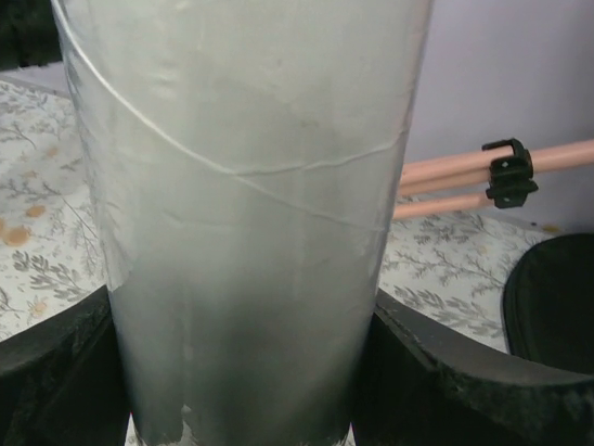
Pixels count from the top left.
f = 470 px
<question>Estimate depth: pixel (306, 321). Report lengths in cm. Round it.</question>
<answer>9cm.</answer>
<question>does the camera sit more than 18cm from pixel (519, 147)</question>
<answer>Yes.</answer>
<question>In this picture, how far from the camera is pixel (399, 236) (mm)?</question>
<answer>524mm.</answer>
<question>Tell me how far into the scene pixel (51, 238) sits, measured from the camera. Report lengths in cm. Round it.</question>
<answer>49cm.</answer>
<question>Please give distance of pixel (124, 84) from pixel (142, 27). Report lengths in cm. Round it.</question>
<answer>1cm.</answer>
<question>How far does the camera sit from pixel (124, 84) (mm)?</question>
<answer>65mm.</answer>
